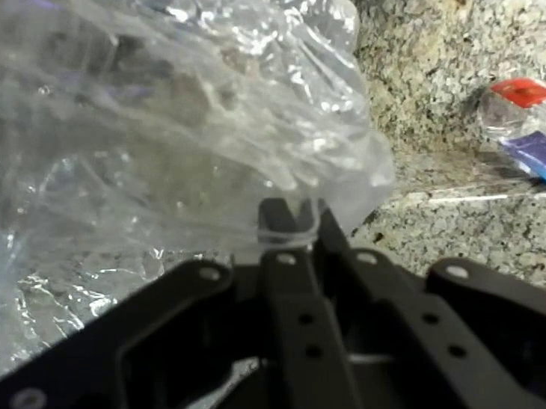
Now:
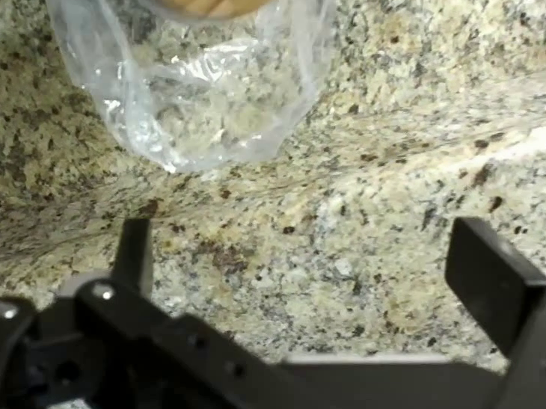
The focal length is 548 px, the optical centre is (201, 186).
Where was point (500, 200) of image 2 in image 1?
[381, 235]
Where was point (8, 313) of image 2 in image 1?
on the gripper
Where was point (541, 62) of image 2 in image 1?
[439, 145]
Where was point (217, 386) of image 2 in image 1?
on the gripper
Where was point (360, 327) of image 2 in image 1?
hidden
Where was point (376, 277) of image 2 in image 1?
hidden
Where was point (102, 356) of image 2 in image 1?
on the gripper
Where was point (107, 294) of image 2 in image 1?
on the gripper
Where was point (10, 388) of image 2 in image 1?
on the gripper
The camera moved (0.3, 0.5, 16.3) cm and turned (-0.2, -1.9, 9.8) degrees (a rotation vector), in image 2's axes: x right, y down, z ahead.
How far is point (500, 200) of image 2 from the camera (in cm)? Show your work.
In image 1: (381, 235)
Lens distortion: small
Without the rotation = (381, 235) rotated by (0.2, 1.9, -9.8) degrees = (407, 200)
Parallax in x = 407 - 500 = -93 px
Pixels from centre = 407 - 201 = 206 px
Depth = (focal length * move right - pixels from centre * move ahead) / parallax = (548 * 0.3 - 206 * 16.3) / (-93) = (164.4 - 3357.8) / (-93) = -3193.4 / (-93) = 34.3 cm
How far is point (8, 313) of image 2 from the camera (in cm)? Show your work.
In image 1: it moves with the camera, so can't triangulate
Estimated depth: about 10.5 cm
